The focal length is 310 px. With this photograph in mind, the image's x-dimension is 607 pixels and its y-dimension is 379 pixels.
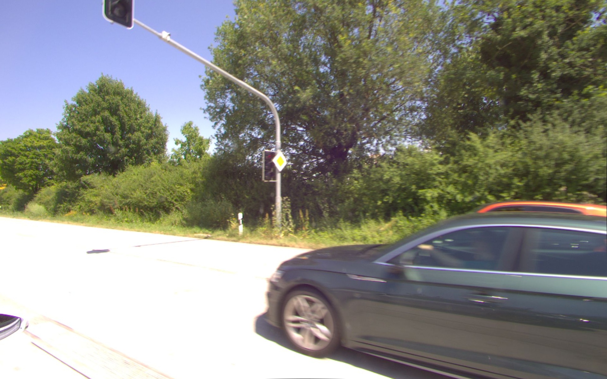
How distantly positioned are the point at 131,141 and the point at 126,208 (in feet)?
38.5

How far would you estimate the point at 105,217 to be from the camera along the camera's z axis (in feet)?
78.1

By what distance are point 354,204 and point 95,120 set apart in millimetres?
27887

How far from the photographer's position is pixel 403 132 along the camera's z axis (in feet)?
41.7

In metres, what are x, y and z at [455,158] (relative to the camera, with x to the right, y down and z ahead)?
(6.32, -1.48, 12.98)

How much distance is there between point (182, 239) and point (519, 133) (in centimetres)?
1393

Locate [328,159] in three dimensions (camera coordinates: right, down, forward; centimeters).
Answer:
(140, -197, 1756)

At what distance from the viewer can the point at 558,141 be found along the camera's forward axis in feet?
31.2

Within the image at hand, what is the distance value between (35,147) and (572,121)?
56434 millimetres

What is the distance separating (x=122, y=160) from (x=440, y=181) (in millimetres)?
30856

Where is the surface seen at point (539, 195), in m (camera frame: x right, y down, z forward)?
(7.74, 0.00, 10.20)

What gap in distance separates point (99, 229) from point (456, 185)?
1751 centimetres

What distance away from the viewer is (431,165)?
464 inches

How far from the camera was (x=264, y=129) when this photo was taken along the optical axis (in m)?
14.2

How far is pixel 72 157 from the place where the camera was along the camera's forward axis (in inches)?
1156

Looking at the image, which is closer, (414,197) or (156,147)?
(414,197)

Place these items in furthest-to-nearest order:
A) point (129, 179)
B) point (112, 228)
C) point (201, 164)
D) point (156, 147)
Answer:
point (156, 147)
point (129, 179)
point (201, 164)
point (112, 228)

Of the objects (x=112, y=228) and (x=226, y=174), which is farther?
(x=226, y=174)

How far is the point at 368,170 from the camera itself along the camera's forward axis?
13.5 meters

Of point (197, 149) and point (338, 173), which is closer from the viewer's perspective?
point (338, 173)

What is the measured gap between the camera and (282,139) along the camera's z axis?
17929mm

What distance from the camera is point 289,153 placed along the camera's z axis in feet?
51.9

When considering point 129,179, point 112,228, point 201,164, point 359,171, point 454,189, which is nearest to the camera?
point 454,189
